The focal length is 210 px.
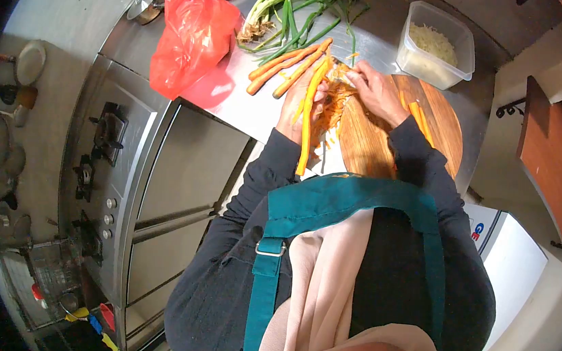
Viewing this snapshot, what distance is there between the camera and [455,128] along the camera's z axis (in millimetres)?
365

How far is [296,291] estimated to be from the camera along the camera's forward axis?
0.146 meters

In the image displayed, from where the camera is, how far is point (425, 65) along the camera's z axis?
343 millimetres

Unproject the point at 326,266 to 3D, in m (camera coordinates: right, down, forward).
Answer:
(0.038, 0.080, 0.168)

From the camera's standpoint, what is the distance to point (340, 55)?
1.466ft

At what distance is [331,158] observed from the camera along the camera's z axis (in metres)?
0.447

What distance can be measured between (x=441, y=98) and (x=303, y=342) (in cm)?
54.9

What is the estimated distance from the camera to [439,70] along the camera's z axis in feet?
1.075

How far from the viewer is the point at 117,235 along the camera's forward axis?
23.17 inches

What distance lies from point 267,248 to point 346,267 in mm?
84

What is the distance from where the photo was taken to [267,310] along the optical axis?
0.155m

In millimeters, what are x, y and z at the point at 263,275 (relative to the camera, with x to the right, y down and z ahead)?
(-18, 95, 185)

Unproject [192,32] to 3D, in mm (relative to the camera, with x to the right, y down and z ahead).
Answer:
(-221, -336, 384)

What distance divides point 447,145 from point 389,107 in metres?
0.234

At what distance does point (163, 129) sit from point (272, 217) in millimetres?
512

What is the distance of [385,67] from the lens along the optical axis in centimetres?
42.1

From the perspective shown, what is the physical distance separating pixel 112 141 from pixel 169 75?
47.1cm
